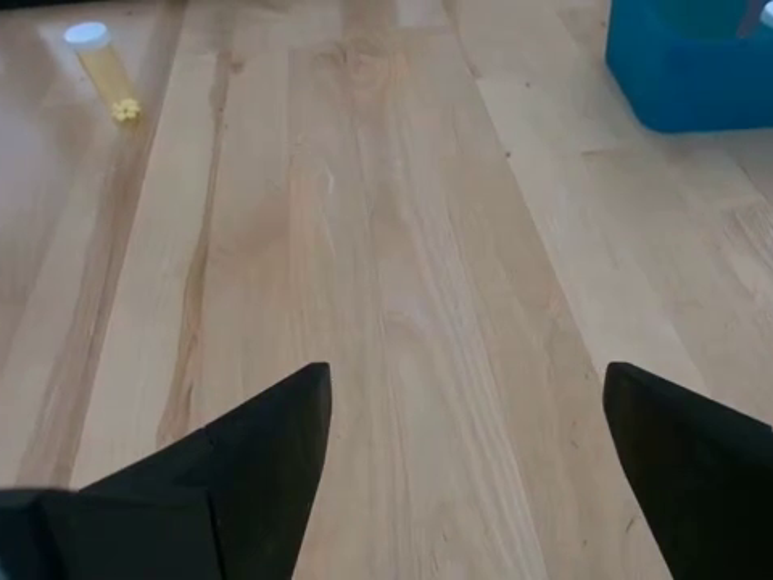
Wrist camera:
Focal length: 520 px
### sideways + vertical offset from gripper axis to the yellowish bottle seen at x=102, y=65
left 0.218 m / up 0.077 m

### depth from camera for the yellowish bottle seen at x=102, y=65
0.341 m

